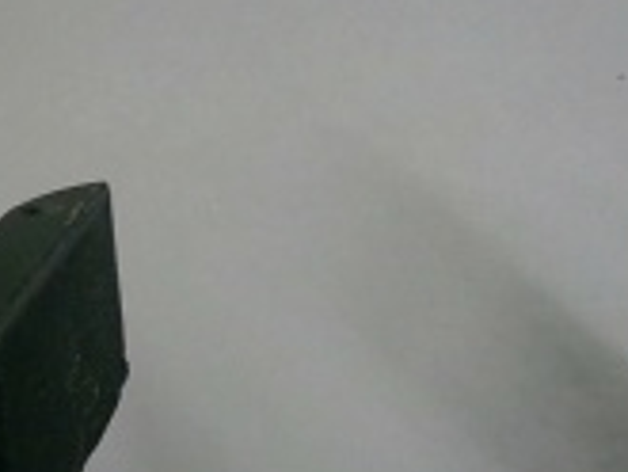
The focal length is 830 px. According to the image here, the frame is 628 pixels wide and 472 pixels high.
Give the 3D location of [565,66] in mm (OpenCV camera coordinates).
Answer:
(48, -32, 156)

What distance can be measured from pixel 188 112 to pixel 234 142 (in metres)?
0.015

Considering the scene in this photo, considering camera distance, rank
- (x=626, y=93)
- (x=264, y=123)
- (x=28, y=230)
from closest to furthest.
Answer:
(x=28, y=230)
(x=626, y=93)
(x=264, y=123)

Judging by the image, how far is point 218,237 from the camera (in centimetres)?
16.5

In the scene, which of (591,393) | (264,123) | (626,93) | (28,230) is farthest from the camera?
(264,123)

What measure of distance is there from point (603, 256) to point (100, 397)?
0.282 feet

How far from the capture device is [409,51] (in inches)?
6.65

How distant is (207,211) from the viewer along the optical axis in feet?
0.551

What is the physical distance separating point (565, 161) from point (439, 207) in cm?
2.4

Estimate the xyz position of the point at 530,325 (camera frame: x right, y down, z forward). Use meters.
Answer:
(0.036, 0.015, 0.137)

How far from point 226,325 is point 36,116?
7.7 cm

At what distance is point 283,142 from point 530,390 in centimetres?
7.0

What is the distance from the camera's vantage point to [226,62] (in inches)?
7.23

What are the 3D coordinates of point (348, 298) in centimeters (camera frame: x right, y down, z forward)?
(0.6, 1.1, 15.0)

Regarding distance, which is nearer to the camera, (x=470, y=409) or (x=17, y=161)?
(x=470, y=409)

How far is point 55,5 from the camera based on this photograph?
210 millimetres

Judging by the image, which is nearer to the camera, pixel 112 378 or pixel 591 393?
pixel 112 378

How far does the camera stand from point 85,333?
0.091 metres

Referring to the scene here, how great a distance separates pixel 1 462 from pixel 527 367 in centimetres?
8.8

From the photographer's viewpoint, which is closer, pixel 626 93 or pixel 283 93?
pixel 626 93

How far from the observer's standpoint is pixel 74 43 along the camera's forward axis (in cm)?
20.1

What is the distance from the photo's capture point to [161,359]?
157 mm

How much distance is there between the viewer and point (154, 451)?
0.491 feet
